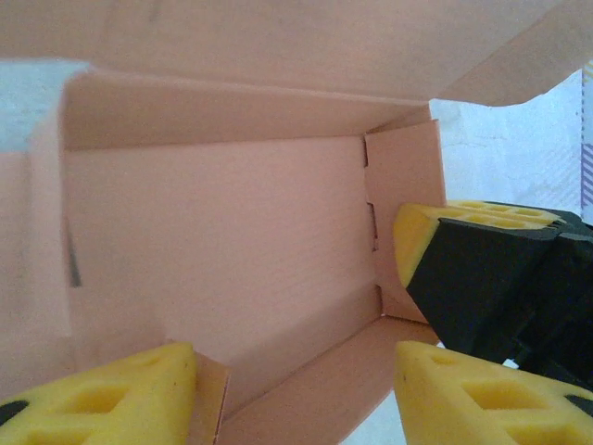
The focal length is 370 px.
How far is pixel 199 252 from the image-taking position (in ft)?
0.42

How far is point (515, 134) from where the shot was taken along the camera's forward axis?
0.32 metres

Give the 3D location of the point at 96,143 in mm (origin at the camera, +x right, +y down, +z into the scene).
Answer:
(-54, -22, 101)

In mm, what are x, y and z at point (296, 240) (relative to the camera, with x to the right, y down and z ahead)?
(3, 7, 160)

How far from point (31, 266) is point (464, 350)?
5.89 inches

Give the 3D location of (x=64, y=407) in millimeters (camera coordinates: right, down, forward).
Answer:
(-39, 31, 61)

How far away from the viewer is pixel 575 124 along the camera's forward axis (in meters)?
0.44

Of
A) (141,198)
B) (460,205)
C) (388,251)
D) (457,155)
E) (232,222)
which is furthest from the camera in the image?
(457,155)

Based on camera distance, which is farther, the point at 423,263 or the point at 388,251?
the point at 388,251

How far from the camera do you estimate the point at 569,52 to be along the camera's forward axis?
0.14m

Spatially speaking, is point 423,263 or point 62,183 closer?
point 62,183

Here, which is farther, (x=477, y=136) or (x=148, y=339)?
(x=477, y=136)

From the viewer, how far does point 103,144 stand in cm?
10.2

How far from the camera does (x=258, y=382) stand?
0.471ft

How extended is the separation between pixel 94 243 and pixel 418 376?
0.09 meters

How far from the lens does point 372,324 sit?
191mm

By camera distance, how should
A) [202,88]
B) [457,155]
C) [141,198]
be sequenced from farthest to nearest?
[457,155]
[141,198]
[202,88]

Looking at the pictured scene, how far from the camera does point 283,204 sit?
15.5 centimetres

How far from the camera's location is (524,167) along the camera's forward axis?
13.25 inches

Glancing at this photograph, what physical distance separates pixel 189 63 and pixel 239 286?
0.278 feet

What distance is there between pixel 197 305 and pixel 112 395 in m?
0.06

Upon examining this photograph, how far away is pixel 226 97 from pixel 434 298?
110 mm

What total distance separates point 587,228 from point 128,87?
6.40 inches
